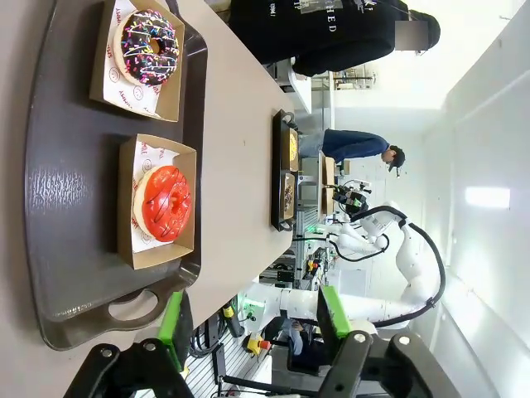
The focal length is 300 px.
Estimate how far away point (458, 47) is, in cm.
262.7
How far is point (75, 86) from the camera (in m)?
0.237
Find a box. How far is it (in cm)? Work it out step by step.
Location: (155, 256)
Edge pixels: (154, 264), (158, 137)
Size in pixels = √((158 - 154)² + (264 - 137)²) = 127 px
Real size ≈ 15.1 cm
Depth = focal length · real size / size in pixels = 300 · 15.1 / 127 = 35.7 cm
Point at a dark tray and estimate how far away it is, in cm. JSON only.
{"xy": [76, 133], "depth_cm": 24.5}
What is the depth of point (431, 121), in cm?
392.5
